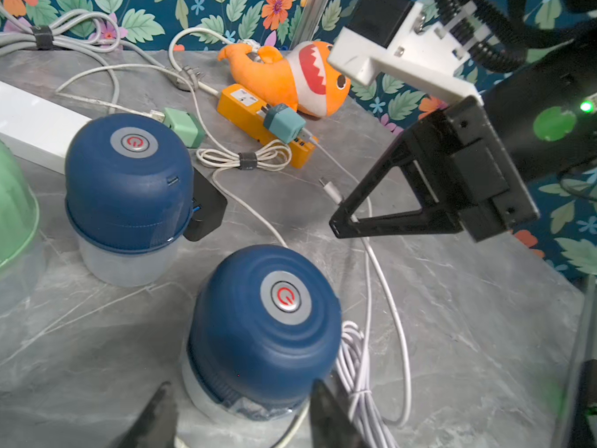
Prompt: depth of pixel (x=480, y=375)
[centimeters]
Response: 35.2

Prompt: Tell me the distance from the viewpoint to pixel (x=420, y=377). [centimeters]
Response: 31.4

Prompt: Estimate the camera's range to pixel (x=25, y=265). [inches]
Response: 6.8

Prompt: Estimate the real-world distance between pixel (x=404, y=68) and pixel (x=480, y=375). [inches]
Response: 12.4

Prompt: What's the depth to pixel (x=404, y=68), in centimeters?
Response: 18.9

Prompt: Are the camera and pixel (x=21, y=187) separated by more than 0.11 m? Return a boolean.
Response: true

